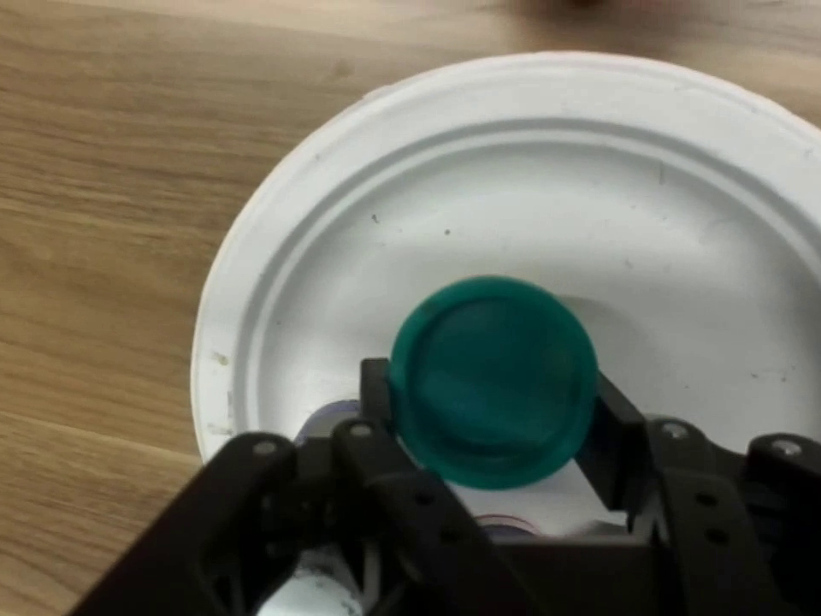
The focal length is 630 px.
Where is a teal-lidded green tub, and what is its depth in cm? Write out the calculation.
Location: (493, 386)
Edges: (465, 486), (519, 281)
Span in pixels = √((519 − 465)² + (486 − 281)²) = 212 px
Actual span ≈ 5.2 cm
Distance from the camera = focal length × actual span / span in pixels = 630 × 5.2 / 212 = 15.5 cm
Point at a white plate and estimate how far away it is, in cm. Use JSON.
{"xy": [636, 222], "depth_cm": 17.9}
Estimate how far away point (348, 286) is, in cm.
20.3
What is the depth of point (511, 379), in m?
0.15
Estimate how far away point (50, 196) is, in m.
0.22
